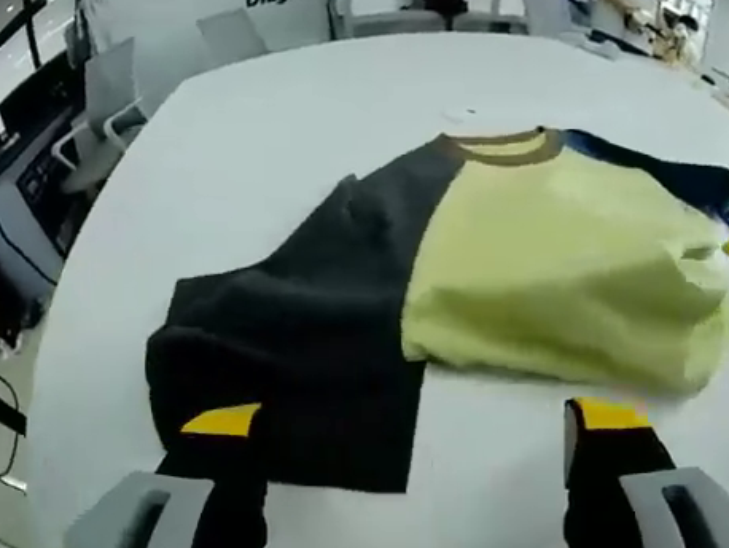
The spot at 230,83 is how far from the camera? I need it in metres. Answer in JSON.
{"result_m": 0.577}

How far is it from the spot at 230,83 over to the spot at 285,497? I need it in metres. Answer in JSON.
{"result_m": 0.705}

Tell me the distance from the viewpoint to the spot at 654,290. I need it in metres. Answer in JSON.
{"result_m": 0.112}

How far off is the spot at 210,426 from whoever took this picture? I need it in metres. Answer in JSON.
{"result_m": 0.090}

